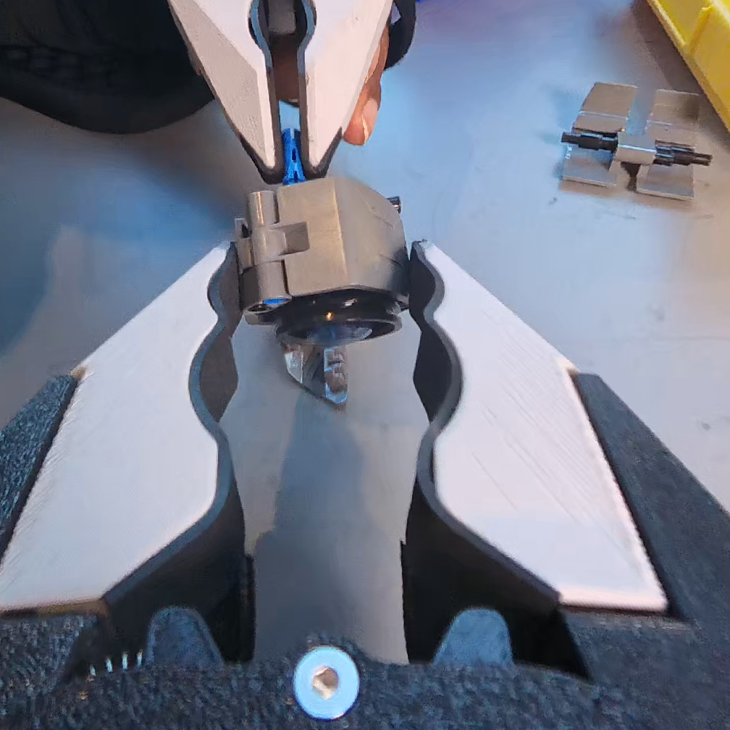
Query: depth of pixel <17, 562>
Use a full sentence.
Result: Pixel <17, 562> is at a depth of 6.6 centimetres.
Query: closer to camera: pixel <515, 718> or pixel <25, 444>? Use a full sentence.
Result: Of pixel <515, 718> and pixel <25, 444>, the one in front from the camera's view is pixel <515, 718>.
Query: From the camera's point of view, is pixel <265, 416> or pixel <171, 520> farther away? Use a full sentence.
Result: Comparing how far pixel <171, 520> and pixel <265, 416> are from the camera, the farther is pixel <265, 416>.
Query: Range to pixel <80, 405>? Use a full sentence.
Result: As far as I can tell, pixel <80, 405> is 8.5 centimetres from the camera.
